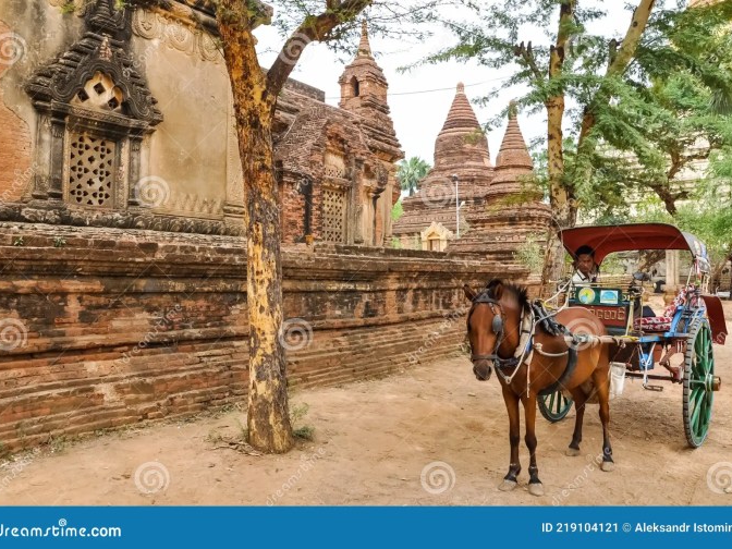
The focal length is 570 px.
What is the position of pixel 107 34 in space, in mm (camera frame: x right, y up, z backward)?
(-3504, 3254, -7734)

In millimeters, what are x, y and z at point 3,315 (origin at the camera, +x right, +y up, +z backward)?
(-2843, -321, -4482)

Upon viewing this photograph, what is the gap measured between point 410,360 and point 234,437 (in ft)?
14.5

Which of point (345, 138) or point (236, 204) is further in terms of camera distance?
point (345, 138)

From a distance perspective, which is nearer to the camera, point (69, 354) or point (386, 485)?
point (386, 485)

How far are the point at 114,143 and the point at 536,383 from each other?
6.62m

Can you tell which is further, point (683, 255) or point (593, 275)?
point (683, 255)

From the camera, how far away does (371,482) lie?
4.12m

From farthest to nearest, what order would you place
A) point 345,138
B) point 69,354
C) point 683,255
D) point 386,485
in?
1. point 683,255
2. point 345,138
3. point 69,354
4. point 386,485

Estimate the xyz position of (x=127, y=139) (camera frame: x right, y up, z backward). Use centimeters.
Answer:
(-331, 187, -794)

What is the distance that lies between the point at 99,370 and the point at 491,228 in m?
15.8

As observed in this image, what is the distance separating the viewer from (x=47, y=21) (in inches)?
281

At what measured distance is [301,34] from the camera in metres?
4.83

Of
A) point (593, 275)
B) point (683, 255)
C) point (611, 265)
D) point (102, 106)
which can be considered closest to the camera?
point (593, 275)

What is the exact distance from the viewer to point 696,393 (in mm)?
5170

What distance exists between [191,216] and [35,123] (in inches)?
93.9

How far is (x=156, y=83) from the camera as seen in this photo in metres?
8.32

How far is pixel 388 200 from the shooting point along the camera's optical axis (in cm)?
1855

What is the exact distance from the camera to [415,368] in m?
8.81

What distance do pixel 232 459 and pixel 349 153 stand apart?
12187 millimetres

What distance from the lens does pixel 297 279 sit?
6943 mm

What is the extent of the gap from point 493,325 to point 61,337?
356 cm

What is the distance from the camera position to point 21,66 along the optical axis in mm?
6930
